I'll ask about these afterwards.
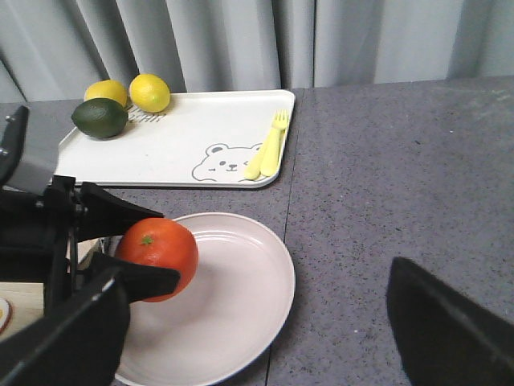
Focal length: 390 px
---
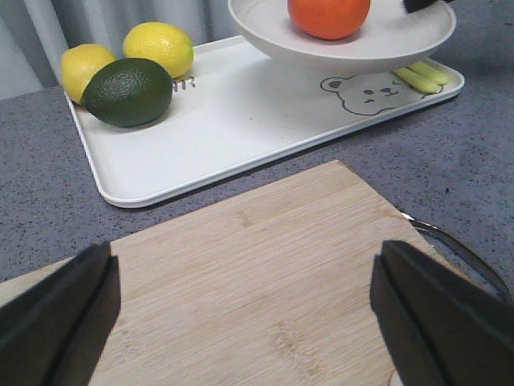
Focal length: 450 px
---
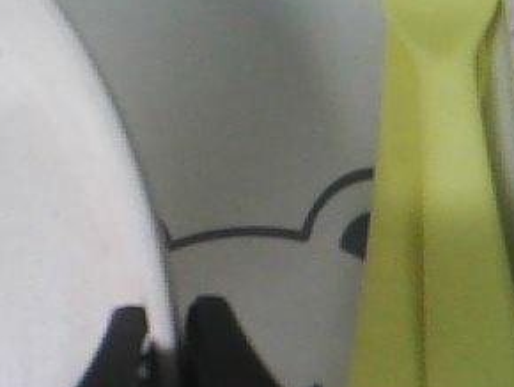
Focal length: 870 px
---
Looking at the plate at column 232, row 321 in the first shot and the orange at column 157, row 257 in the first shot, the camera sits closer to the orange.
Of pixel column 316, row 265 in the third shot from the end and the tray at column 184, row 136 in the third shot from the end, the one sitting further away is the tray at column 184, row 136 in the third shot from the end.
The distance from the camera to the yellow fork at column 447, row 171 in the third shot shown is 18.6 cm.
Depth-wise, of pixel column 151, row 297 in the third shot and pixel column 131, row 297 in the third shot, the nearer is pixel column 151, row 297 in the third shot.
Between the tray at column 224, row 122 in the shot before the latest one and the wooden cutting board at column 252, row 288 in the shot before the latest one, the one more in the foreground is the wooden cutting board.
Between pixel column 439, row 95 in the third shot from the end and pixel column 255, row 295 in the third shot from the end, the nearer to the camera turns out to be pixel column 255, row 295 in the third shot from the end.
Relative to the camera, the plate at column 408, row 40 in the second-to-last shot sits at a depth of 40.0 cm.
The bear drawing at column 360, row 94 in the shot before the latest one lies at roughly 47.1 cm from the camera.
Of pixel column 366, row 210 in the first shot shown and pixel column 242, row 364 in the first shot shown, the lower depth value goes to pixel column 242, row 364 in the first shot shown.
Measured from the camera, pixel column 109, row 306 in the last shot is 13.5 cm away.
